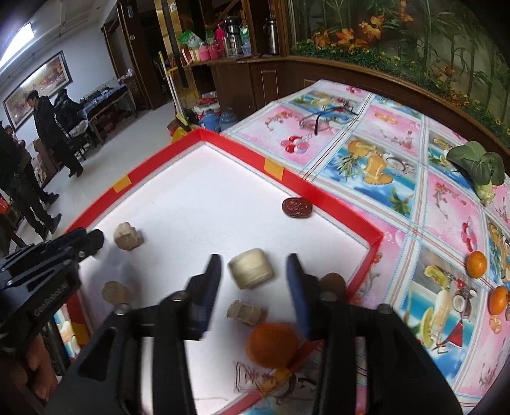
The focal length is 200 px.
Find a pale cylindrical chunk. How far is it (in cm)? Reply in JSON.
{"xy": [252, 268], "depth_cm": 13.1}
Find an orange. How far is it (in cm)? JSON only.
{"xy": [272, 345], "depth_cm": 9.5}
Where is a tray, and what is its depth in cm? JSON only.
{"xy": [338, 210], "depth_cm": 16.3}
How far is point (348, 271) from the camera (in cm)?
14.5
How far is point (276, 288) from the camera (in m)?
0.144
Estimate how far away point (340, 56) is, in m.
0.799
